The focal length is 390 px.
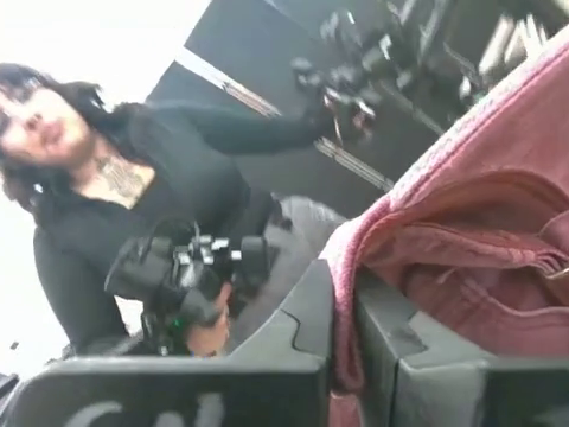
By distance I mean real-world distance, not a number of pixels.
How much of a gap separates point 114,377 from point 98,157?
79.5 cm

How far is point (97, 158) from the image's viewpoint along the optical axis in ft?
2.44

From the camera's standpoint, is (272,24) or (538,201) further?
(272,24)

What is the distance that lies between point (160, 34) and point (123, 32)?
192 mm

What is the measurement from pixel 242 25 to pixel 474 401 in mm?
2455

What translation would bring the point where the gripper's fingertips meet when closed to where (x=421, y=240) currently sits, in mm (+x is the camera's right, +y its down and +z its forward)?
(23, -11, 2)

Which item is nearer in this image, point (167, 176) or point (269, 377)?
point (269, 377)

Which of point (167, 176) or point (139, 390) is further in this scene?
point (167, 176)

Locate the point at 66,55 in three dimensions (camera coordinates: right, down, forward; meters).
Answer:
(-1.163, -0.849, 2.117)

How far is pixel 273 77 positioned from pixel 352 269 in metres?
2.34

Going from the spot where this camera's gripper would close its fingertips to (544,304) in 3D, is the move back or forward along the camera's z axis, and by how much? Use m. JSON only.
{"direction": "forward", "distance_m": 0.026}

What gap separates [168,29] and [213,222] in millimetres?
1848

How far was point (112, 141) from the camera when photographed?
0.76 metres

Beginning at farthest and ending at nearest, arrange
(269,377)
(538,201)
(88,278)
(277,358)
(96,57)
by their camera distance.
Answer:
1. (96,57)
2. (88,278)
3. (538,201)
4. (277,358)
5. (269,377)

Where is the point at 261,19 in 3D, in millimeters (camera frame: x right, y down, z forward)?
(-130, -1122, 2226)

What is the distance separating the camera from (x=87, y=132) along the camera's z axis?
727mm

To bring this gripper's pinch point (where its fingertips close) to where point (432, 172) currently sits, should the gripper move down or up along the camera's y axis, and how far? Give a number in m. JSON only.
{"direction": "up", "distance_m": 0.030}

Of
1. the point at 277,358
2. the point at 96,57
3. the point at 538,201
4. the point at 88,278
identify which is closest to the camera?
the point at 277,358

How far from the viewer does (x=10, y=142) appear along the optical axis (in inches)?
26.83

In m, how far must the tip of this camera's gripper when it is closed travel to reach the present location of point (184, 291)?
0.39

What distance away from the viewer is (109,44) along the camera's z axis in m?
2.14

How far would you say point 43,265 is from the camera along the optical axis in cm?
69.6

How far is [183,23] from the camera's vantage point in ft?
7.17

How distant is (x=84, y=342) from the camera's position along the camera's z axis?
0.69m

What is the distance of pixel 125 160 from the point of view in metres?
0.76

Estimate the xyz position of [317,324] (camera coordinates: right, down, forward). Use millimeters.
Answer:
(6, 19, 65)

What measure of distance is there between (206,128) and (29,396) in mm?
846
